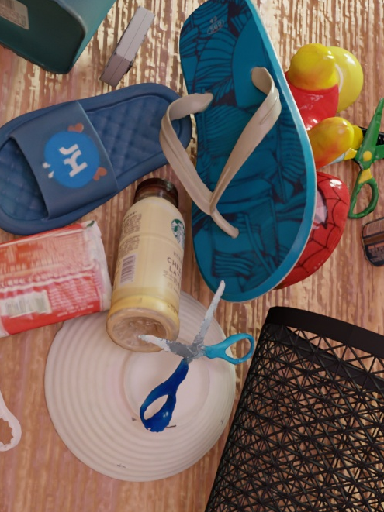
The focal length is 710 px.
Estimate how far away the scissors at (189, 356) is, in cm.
55.0
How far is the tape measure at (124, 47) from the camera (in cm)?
64.5
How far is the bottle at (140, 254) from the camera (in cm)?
59.4
